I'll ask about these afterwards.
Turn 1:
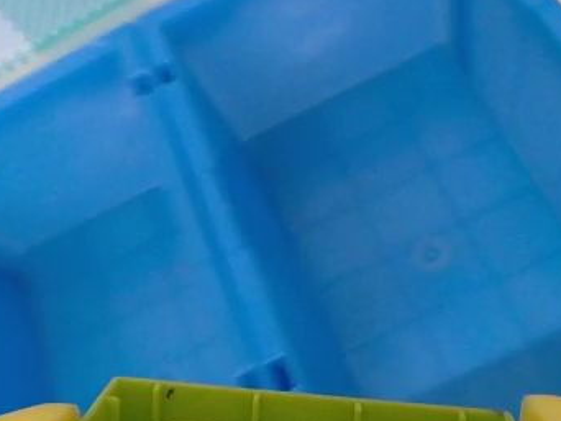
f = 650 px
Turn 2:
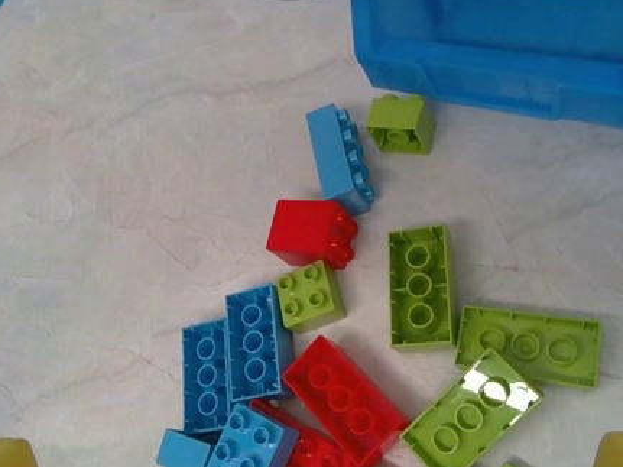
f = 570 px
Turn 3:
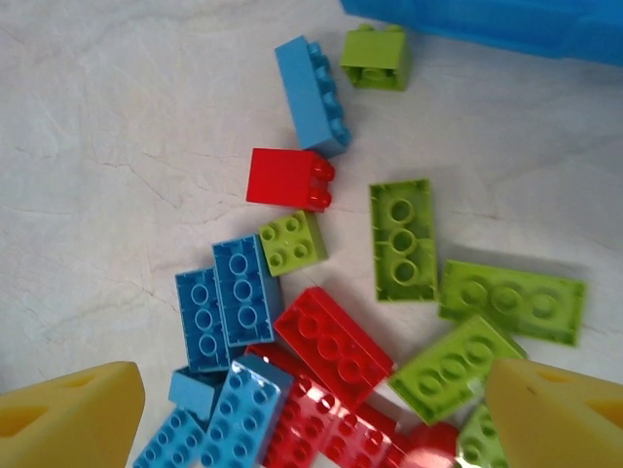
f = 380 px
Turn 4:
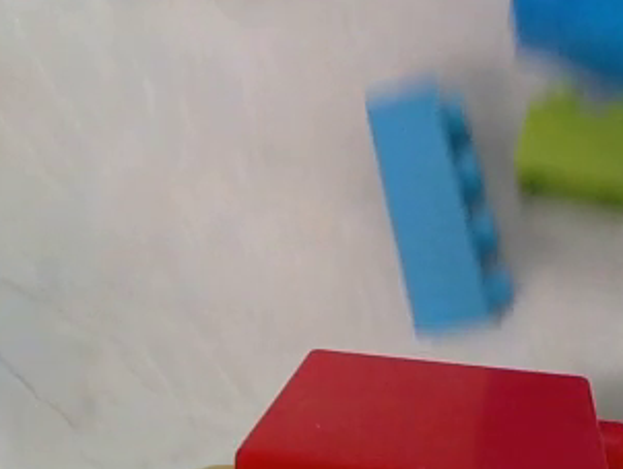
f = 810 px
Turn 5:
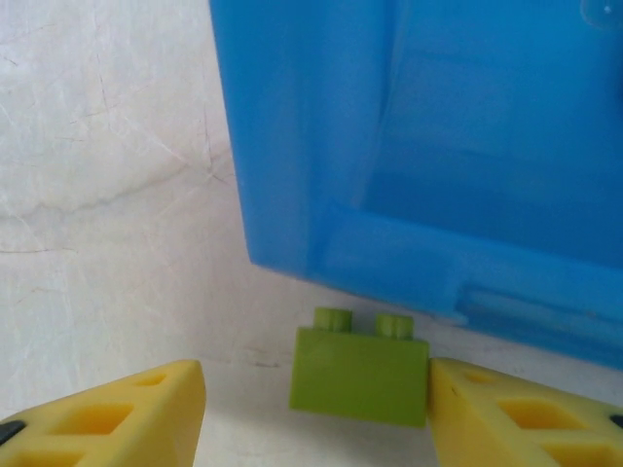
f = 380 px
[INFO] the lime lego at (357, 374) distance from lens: 3 in.
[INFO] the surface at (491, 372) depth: 3 in.
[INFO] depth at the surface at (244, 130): 2 in.
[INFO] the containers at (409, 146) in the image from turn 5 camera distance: 5 in.
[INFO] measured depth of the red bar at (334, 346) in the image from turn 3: 8 in.
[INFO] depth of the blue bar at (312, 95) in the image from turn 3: 8 in.
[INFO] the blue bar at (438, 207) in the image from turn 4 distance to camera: 8 in.
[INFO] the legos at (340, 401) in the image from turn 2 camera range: 11 in.
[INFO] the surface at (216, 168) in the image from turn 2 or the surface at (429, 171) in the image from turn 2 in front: The surface at (429, 171) in the image from turn 2.
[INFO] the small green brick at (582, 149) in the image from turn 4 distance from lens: 8 in.
